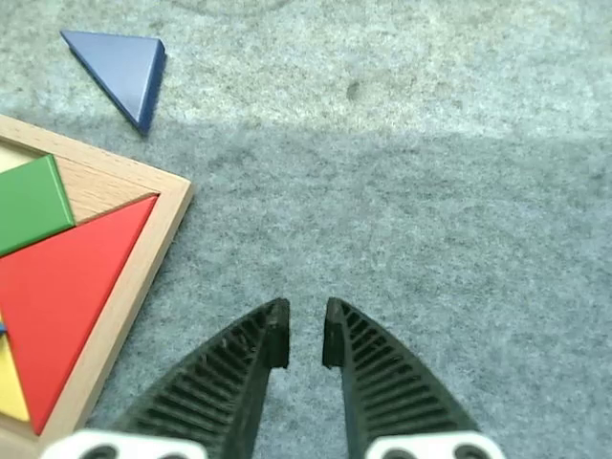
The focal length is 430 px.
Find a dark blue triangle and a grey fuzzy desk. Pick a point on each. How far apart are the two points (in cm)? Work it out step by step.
Dark blue triangle: at (120, 63), depth ≈ 19.4 cm
Grey fuzzy desk: at (458, 192), depth ≈ 19.1 cm
Difference in the image plane ≈ 16.2 cm
Depth difference = 19.4 - 19.1 = 0.3 cm
Total distance = √(difference in the image plane² + depth difference²) = √(16.2² + 0.3²) = 16.2 cm
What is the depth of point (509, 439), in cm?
16.0
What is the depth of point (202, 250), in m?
0.179
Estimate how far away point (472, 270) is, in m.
0.180
